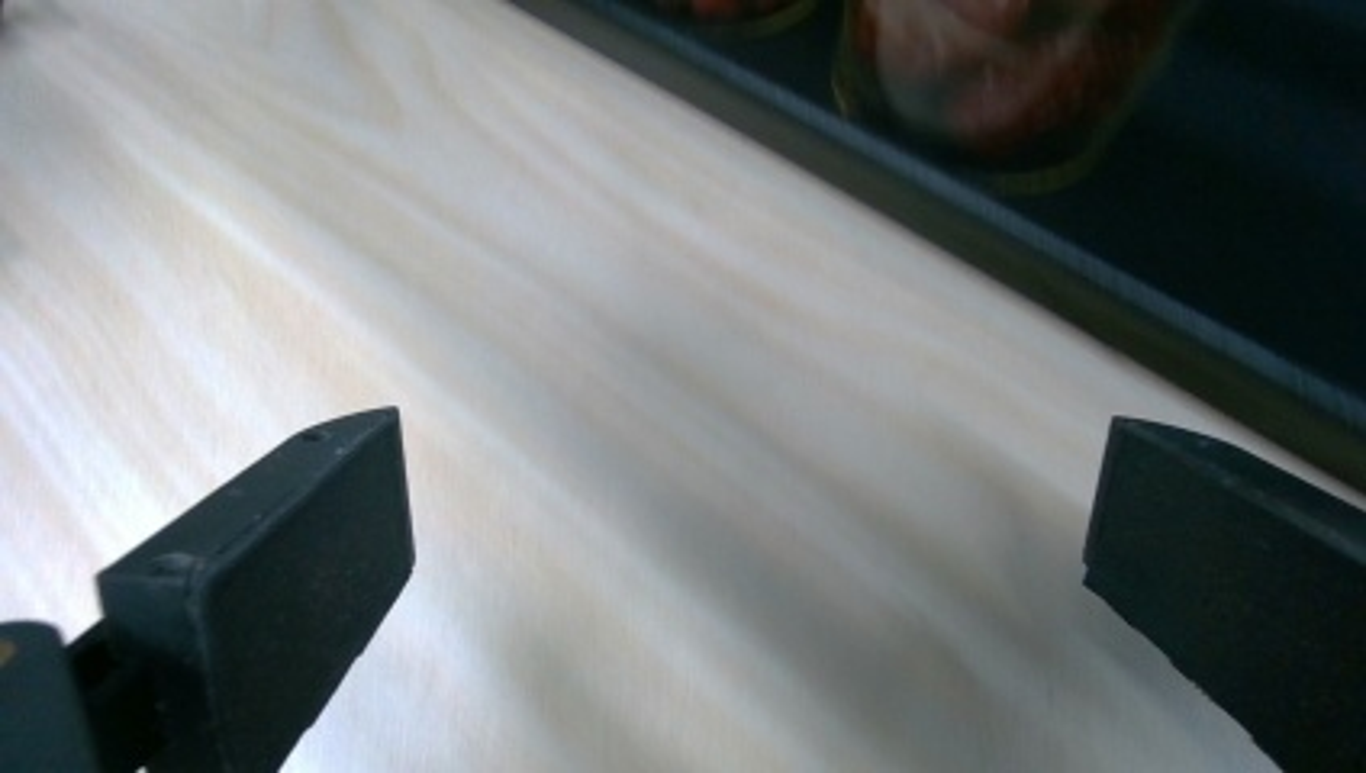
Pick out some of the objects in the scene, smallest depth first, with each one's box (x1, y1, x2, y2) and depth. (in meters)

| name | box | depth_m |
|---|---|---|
| clear container of red food | [834, 0, 1192, 193] | 0.137 |
| black tray | [512, 0, 1366, 490] | 0.141 |

